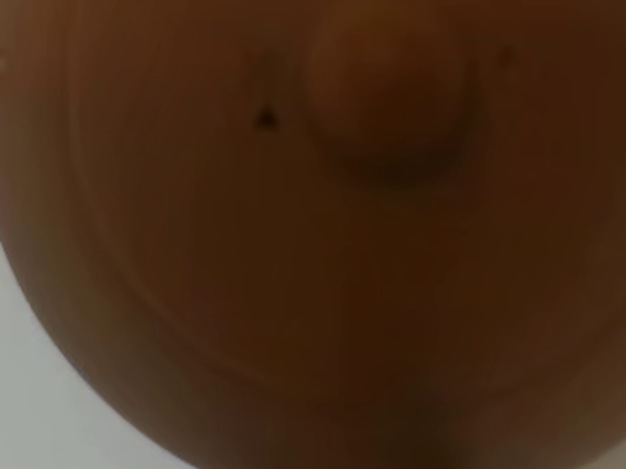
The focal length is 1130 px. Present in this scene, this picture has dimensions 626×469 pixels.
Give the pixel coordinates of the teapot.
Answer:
[393,163]

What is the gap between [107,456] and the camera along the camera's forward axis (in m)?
0.383

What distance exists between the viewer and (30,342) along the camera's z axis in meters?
0.362

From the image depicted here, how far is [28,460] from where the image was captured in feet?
1.321

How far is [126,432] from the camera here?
0.370 m

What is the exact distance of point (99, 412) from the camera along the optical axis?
369mm

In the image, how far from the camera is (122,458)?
38.0cm

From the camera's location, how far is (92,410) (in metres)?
0.371
